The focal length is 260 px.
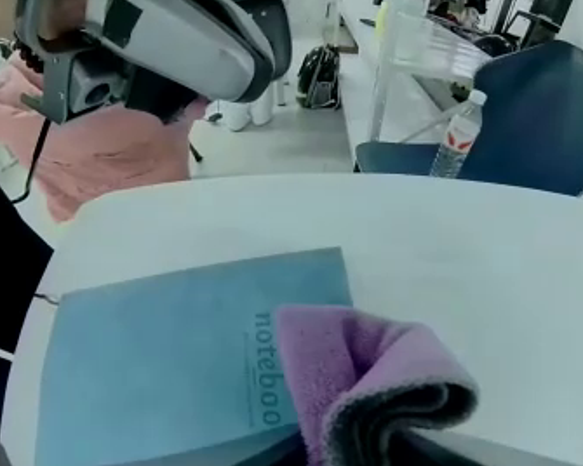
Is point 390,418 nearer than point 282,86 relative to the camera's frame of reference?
Yes

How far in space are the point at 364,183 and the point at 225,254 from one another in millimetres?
128

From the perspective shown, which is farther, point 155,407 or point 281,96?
point 281,96

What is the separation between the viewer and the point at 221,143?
1.641 meters

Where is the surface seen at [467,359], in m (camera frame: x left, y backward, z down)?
(-0.102, -0.118, 0.072)

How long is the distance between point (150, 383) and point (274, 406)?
2.84 inches

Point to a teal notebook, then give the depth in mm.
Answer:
(162, 352), 140 mm

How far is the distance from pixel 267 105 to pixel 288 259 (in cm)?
180.1

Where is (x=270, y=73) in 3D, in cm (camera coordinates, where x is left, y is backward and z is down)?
(1.3, -12.9, -7.9)

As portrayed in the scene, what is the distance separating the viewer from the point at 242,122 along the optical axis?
172.1cm

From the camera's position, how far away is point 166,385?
0.126 metres

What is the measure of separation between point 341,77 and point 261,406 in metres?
2.145

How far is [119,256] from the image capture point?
197 mm

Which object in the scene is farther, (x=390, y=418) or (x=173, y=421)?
(x=173, y=421)

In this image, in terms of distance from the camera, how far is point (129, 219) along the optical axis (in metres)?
0.224

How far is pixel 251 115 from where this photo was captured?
176.9cm

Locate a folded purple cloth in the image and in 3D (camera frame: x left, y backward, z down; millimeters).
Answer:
(359,414), at (-21, -73, 62)

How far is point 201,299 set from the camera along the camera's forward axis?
0.160 m

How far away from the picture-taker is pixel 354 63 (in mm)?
2083
